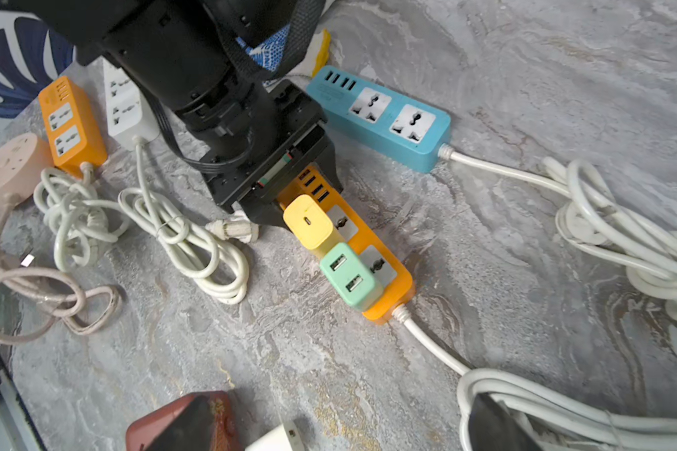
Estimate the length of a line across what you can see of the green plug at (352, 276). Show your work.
Actual span ≈ 2.7 cm
Edges: (337, 290), (365, 265)
Span in the image = √((365 − 337)² + (290 − 265)²) = 38 px
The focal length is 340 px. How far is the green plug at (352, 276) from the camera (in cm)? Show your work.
Depth = focal length × actual span / span in the image = 340 × 2.7 / 38 = 24.2 cm
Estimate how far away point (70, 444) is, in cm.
30.9
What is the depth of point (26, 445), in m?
0.317
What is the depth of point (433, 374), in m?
0.268
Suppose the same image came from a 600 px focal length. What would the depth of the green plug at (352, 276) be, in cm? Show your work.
Depth = focal length × actual span / span in the image = 600 × 2.7 / 38 = 42.6 cm
